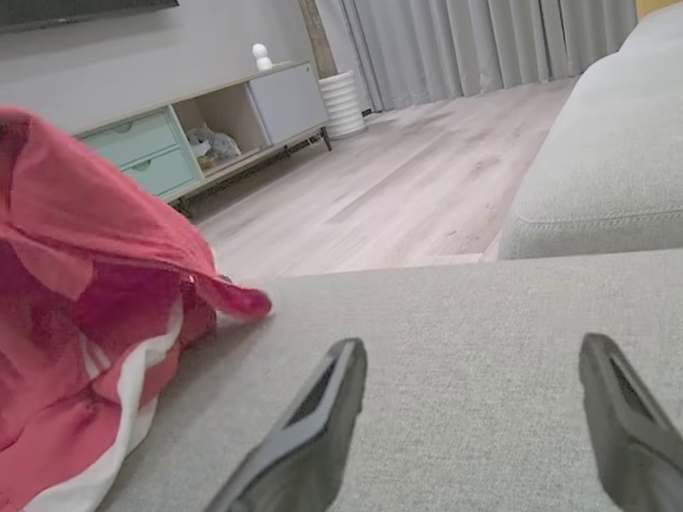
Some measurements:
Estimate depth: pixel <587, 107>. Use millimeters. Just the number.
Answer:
822
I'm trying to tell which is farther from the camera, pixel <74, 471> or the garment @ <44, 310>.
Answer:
garment @ <44, 310>
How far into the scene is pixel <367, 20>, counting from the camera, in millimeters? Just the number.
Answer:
4000
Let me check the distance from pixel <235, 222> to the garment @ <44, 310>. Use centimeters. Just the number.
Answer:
205.6
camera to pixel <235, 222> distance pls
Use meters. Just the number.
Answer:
2.385
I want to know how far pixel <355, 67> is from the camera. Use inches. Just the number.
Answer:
162.2
